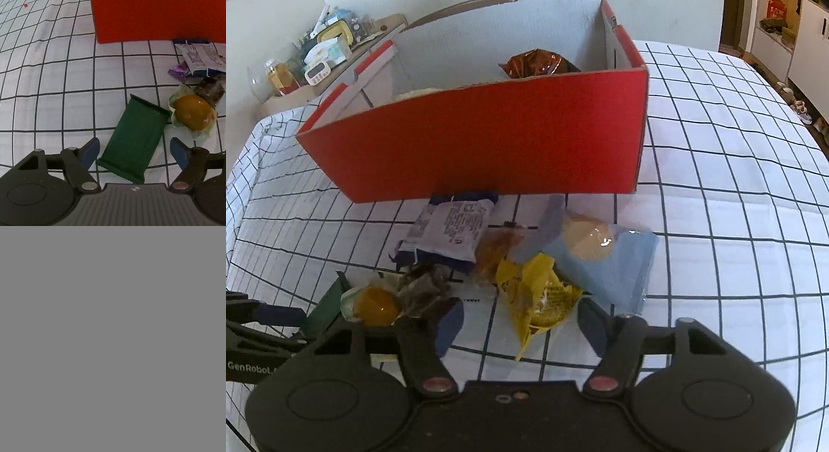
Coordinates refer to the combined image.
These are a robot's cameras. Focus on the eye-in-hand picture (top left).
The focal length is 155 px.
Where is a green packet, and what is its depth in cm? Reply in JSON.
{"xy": [137, 137], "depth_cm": 15.8}
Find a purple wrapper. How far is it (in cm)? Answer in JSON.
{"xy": [178, 70], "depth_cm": 18.7}
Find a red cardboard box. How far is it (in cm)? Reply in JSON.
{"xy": [169, 15], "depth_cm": 16.1}
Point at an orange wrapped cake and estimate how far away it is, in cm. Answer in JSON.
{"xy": [194, 114], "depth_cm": 15.4}
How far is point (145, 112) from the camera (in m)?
0.17
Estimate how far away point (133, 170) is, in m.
0.15
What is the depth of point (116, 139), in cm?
15.7
